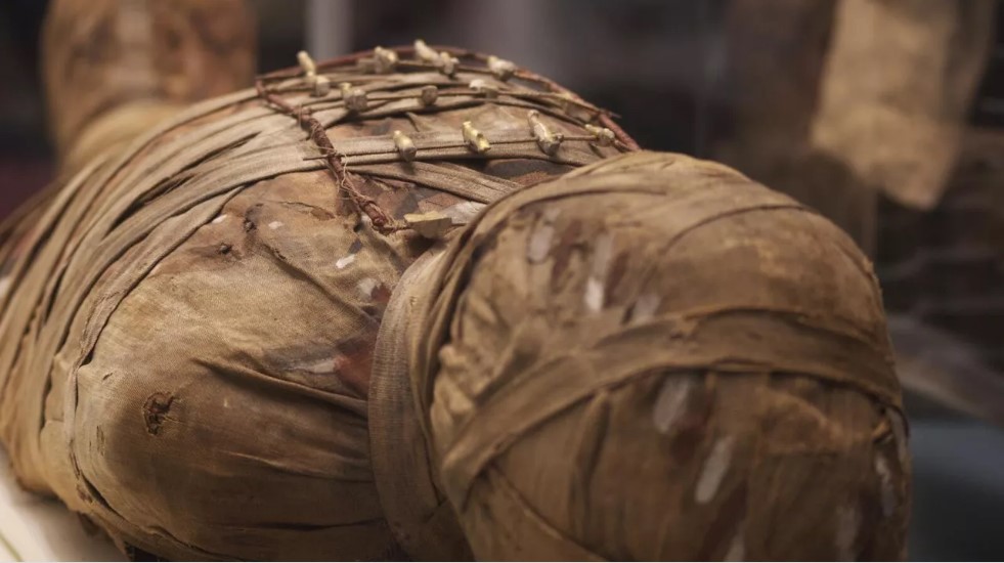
- Need depth of the brown cord located at (333, 161) from the camera. Reply in plain English.
- Approximately 1079 millimeters.
- Need depth of the surface at (634, 367) from the camera. Reply in plain English.
- Approximately 852 millimeters.
- Need depth of the surface at (814, 246) from the camera. Reply in plain English.
- Approximately 875 millimeters.
